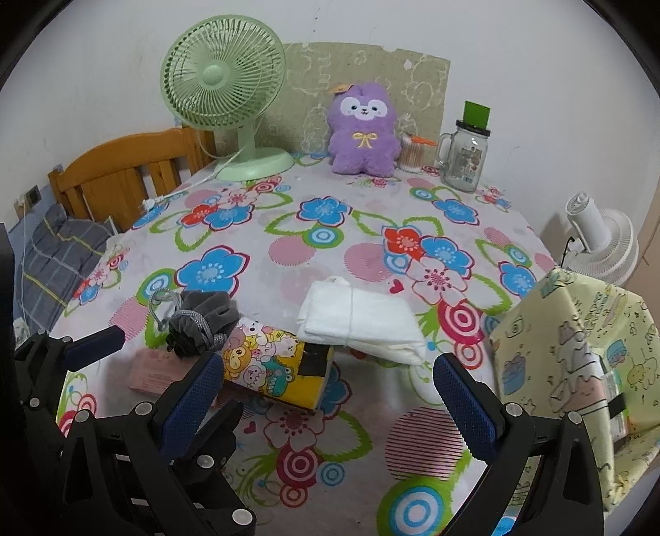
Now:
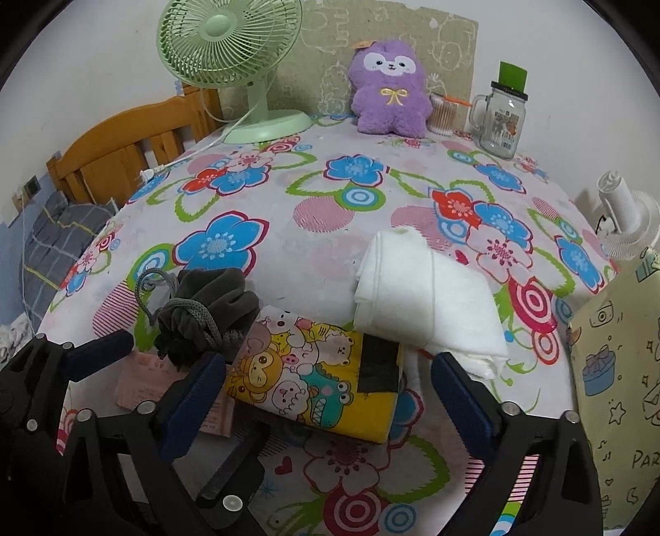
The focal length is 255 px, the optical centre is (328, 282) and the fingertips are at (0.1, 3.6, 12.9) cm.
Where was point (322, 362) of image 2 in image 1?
[277, 355]
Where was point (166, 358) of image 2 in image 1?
[172, 351]
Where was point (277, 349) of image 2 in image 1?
[248, 346]
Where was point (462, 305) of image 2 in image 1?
[377, 325]
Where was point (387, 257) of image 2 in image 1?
[319, 295]
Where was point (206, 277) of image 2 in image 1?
[202, 297]
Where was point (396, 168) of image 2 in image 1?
[358, 209]
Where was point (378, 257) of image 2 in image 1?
[312, 295]
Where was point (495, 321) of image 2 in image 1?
[414, 335]
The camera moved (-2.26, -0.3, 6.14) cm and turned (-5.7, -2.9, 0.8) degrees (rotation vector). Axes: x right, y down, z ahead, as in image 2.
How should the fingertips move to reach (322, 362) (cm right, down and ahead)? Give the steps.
In image 1: (277, 355)
Lens distortion: small
With the camera's turn undone = (277, 355) rotated by (5.7, 2.9, -0.8) degrees = (292, 328)
Disparity in y = 328 - 362 = -34 px
Pixels from centre = 328 - 282 = 46 px
Depth = (focal length · move down - pixels from centre · move ahead) / disparity = (255 · (-0.3) - 46 · 6.14) / (-34) = (-76.5 - 282.44) / (-34) = -358.94 / (-34) = 10.6 cm
Right of the camera = (x - centre x) · depth / focal length = (322 - 328) · 10.6 / 255 = -0.2 cm
Down from the camera = (y - centre y) · depth / focal length = (362 - 282) · 10.6 / 255 = 3.3 cm
Offset = (right, down, depth) - fingertips = (-0.2, 3.3, 10.6) - (0.1, 3.6, 12.9) = (-0.3, -0.3, -2.3) cm
Between the fingers? yes
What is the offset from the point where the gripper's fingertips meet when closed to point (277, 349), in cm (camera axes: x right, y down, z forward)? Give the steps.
In image 1: (248, 346)
Lens distortion: too large to triangulate
Depth by eye ≈ 11.2 cm
Right of the camera ≈ -2.3 cm
Down from the camera ≈ 3.1 cm
Offset = (right, down, depth) - fingertips = (-2.3, 3.1, 11.2) - (0.1, 3.6, 12.9) = (-2.4, -0.5, -1.7) cm
Between the fingers? maybe
